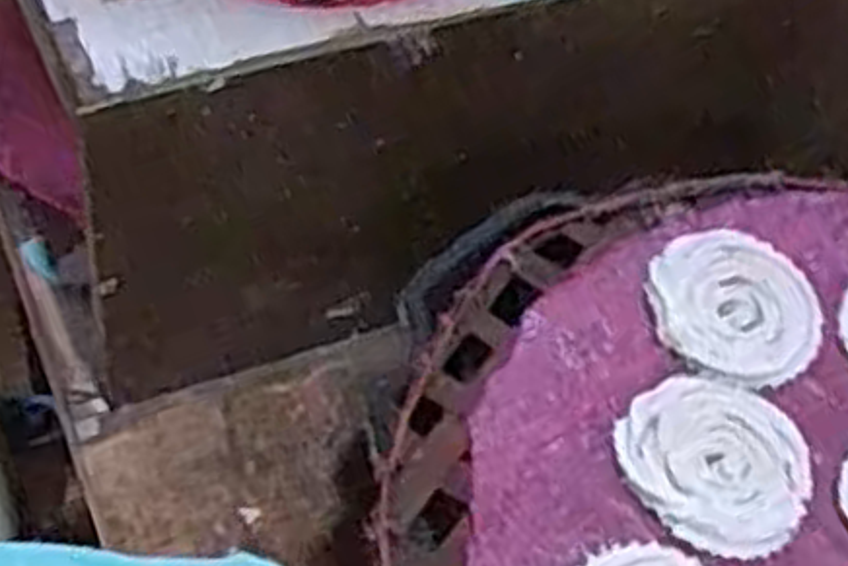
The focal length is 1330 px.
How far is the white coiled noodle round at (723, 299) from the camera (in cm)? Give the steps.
Edges: (650, 308), (821, 308)
Actual span ≈ 7.5 cm
Span in the image = 821 − 650 = 171 px
Distance from the camera = focal length × actual span / span in the image = 1330 × 7.5 / 171 = 58.3 cm
